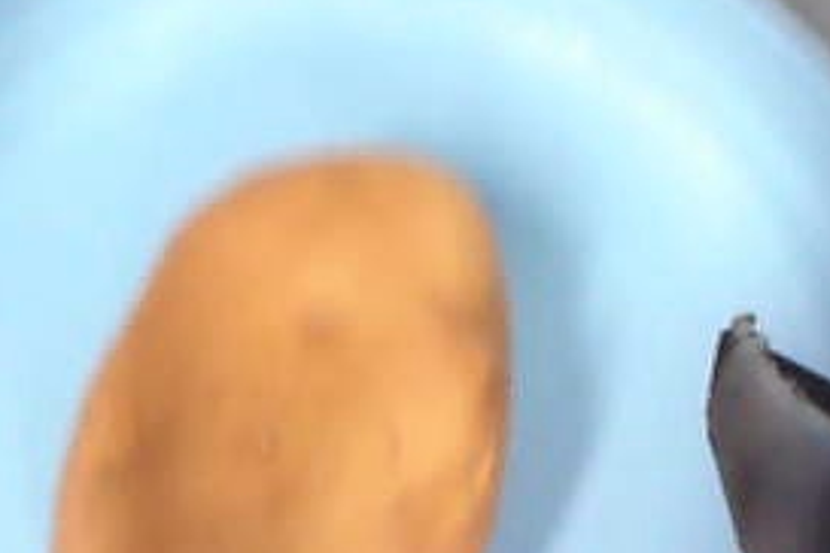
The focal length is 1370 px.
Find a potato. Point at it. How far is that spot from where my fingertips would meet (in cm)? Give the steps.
Where the fingertips would meet: at (235, 366), depth ≈ 13.4 cm
Potato: at (290, 454), depth ≈ 17.0 cm
Ahead = object depth - fingertip depth = 17.0 - 13.4 = 3.6 cm
Right of the fingertips ≈ 0.7 cm
Down from the fingertips ≈ 1.8 cm
Distance = sqrt(ahead^2 + right^2 + down^2) = sqrt(3.6^2 + 0.7^2 + 1.8^2) = 4.1 cm
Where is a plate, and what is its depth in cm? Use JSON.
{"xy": [670, 77], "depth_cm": 23.7}
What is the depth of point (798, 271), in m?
0.225
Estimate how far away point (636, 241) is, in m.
0.234
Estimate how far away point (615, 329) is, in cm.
22.9
